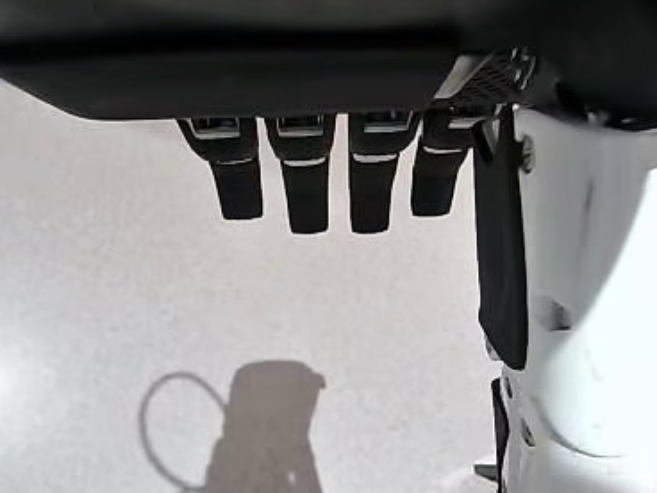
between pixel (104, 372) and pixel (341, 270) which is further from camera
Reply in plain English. Looks like pixel (341, 270).
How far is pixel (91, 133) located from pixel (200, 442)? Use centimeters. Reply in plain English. Close to 43.4 cm.
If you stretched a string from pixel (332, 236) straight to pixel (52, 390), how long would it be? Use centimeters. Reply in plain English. 36.9 cm
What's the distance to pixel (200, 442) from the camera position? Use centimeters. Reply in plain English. It's 60.7 cm away.
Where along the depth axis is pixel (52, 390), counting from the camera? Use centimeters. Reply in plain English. It's about 61.3 cm away.
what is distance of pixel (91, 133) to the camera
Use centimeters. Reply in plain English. I'd say 77.9 cm.
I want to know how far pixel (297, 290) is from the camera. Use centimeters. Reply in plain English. 71.1 cm or so.
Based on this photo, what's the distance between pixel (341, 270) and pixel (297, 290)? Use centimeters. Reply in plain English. Close to 6.4 cm.
